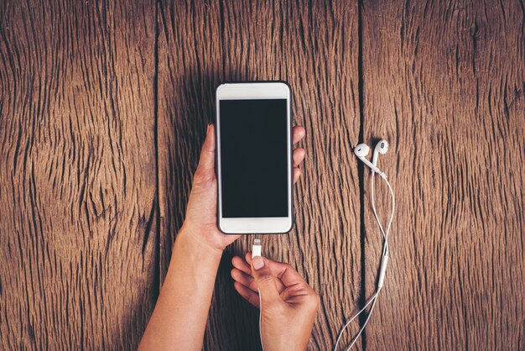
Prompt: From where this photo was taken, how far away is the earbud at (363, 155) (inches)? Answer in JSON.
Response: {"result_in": 21.8}

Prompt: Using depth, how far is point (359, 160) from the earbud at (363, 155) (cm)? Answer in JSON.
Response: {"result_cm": 1.2}

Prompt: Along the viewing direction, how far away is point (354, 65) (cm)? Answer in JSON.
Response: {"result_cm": 56.5}

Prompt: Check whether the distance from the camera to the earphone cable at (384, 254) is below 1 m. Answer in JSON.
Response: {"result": true}

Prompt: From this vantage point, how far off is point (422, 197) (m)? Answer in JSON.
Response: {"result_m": 0.564}

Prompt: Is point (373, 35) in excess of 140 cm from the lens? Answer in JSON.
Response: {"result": false}

